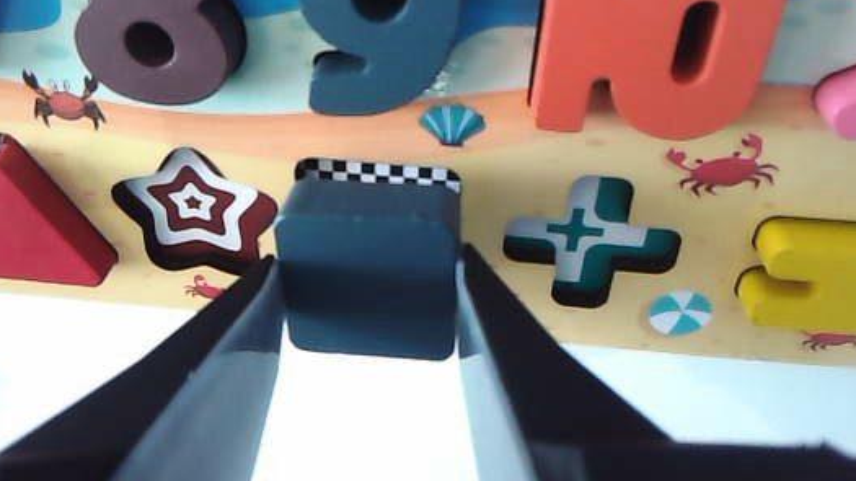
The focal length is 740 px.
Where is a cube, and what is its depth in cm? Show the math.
Location: (367, 271)
Edges: (359, 354), (373, 162)
Size in the image = √((373 − 359)² + (354 − 162)²) = 193 px
True size ≈ 3.7 cm
Depth = focal length × true size ÷ size in the image = 740 × 3.7 ÷ 193 = 14.2 cm
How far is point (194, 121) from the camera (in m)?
0.15
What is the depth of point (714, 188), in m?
0.14
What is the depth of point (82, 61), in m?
0.13
